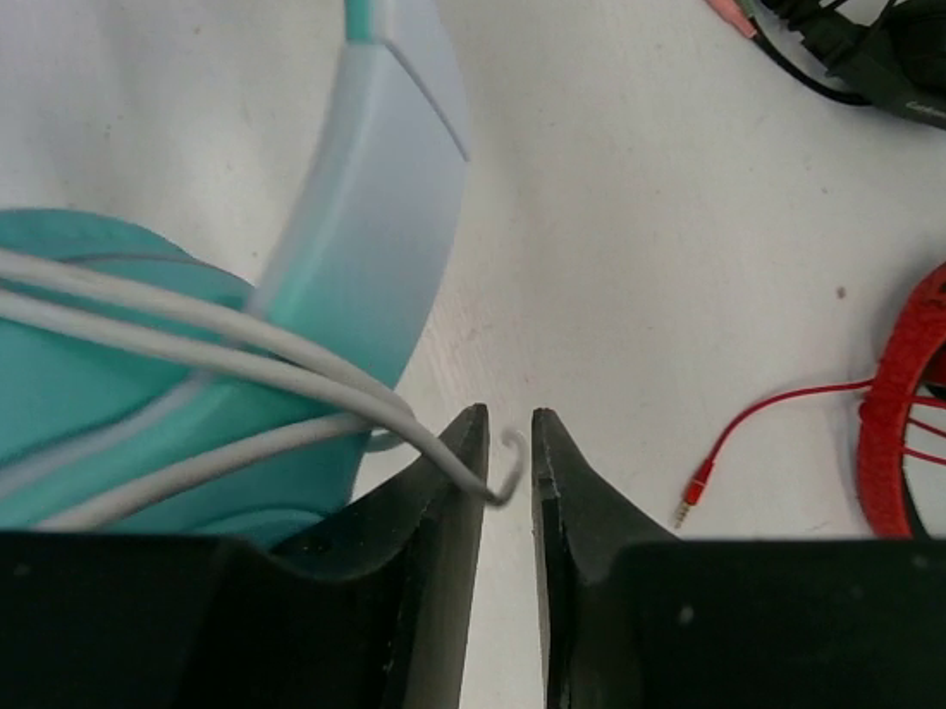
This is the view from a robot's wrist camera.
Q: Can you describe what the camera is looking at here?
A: The camera looks down past a dark gripper at a pale, speckled surface. A teal and white object with pale cables fills much of the left side, close to the camera. On the right are part of a round red object with a thin cord and, in the upper corner, part of a black item with cables.
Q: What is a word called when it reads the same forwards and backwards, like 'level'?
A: It is called a palindrome.
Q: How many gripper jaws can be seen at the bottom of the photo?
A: Two gripper jaws can be seen.
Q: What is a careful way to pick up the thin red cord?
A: Grip it gently by the sturdy plug at its end and lift slowly, so the thin cord isn't strained.
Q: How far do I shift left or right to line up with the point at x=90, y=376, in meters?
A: left: 0.042
